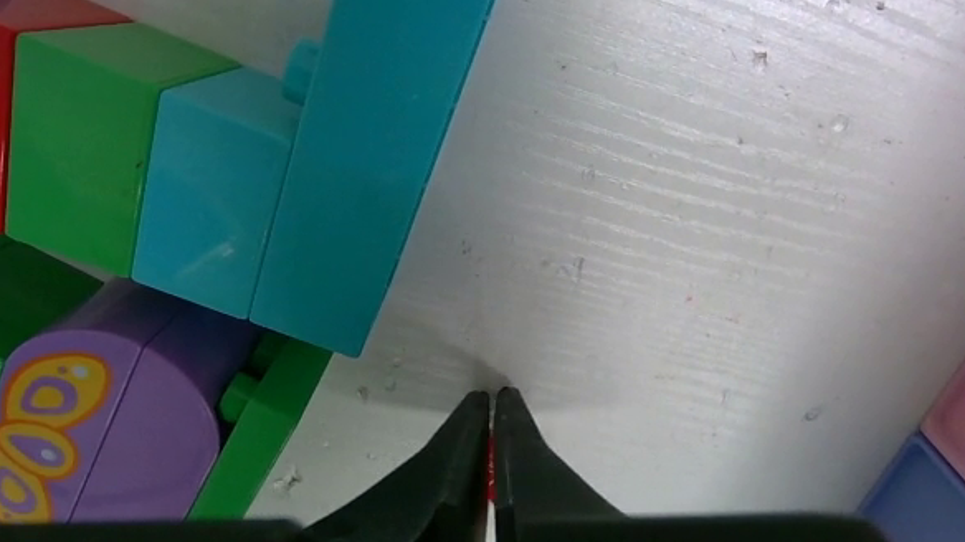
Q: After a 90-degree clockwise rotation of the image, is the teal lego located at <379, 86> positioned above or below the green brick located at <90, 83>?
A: below
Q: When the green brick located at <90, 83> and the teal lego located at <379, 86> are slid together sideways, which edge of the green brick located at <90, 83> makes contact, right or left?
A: right
